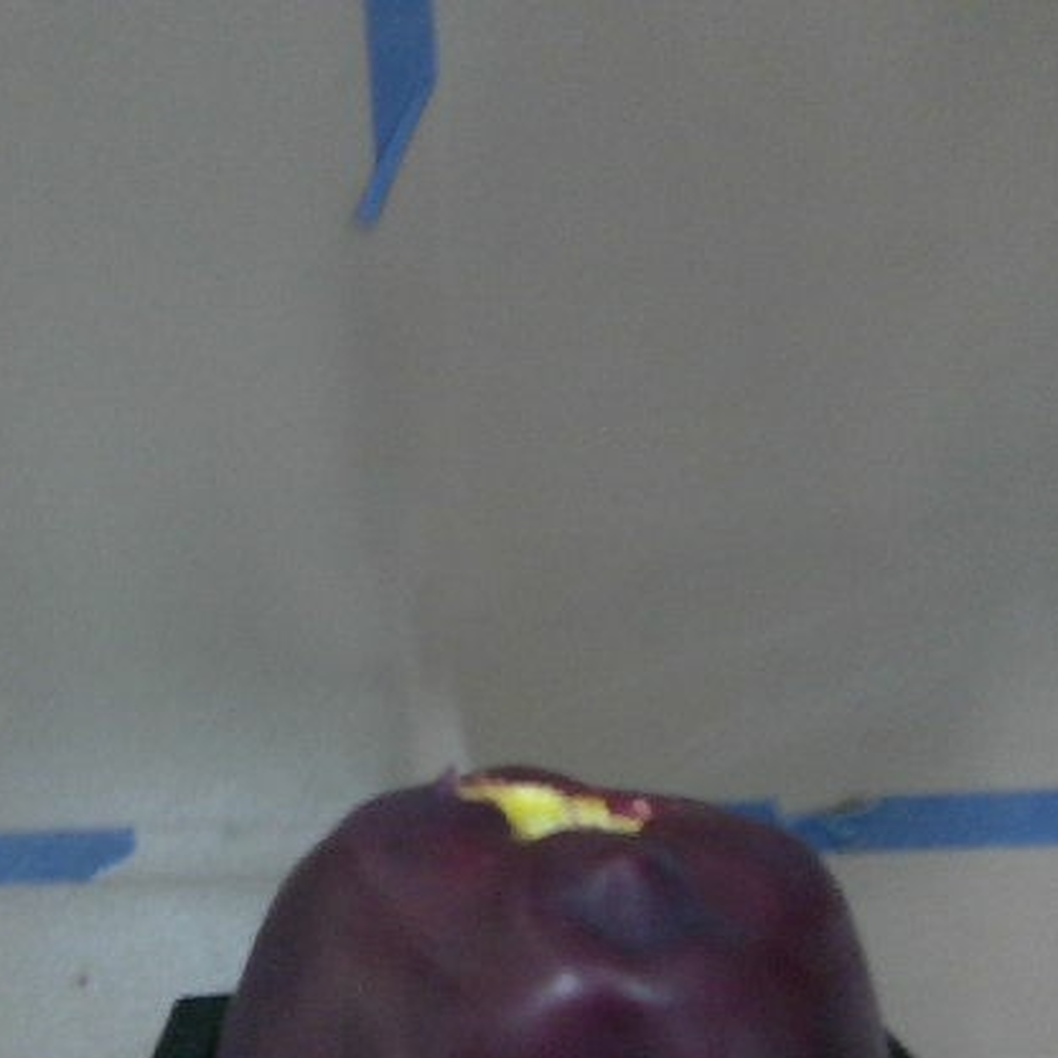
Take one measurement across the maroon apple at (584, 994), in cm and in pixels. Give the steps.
True size: about 8.4 cm
Endpoints: (235, 994), (873, 994)
Size in pixels = 873 - 235 = 638 px
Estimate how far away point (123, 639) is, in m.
0.198
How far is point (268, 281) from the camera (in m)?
0.180
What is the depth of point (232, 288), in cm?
18.1
